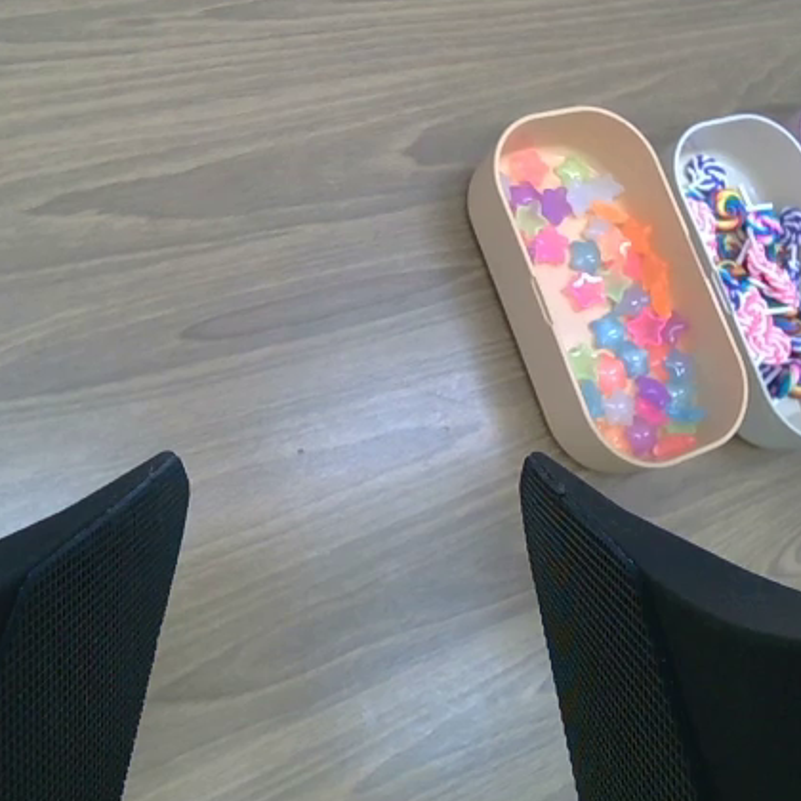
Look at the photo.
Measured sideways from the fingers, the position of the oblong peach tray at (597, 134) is 13 centimeters right.
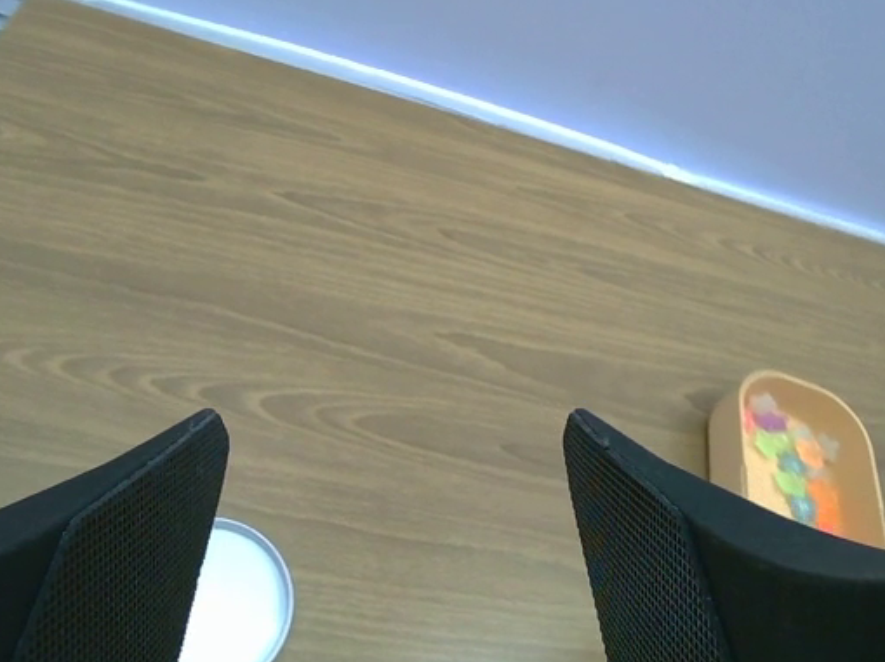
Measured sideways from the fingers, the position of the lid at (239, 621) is 8 centimeters left.
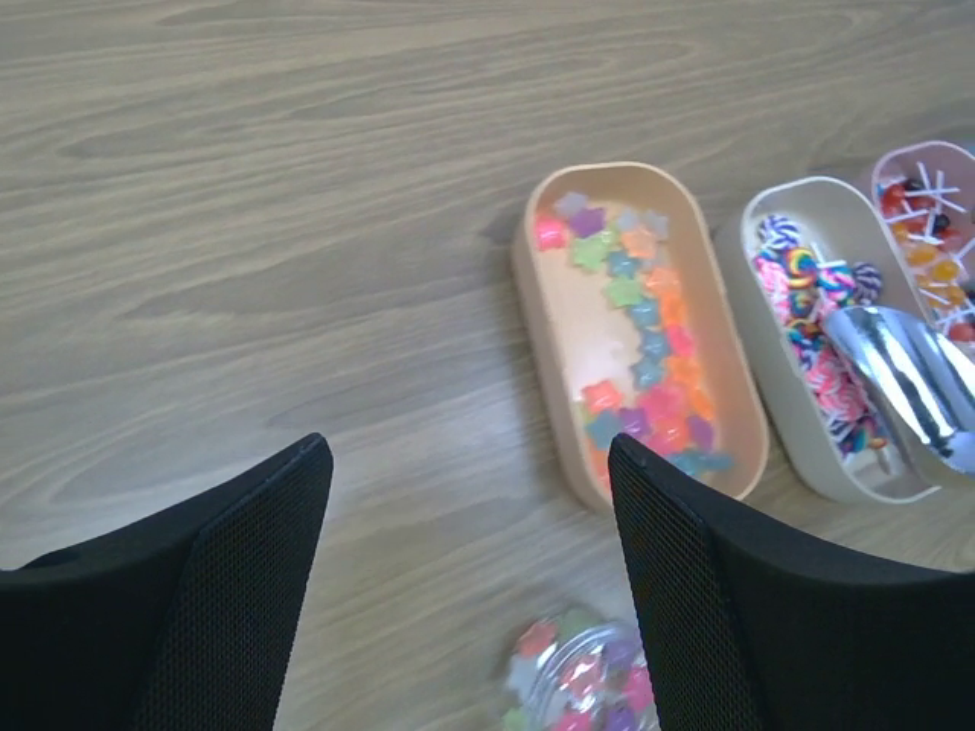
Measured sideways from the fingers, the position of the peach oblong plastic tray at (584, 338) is 6 centimeters right.
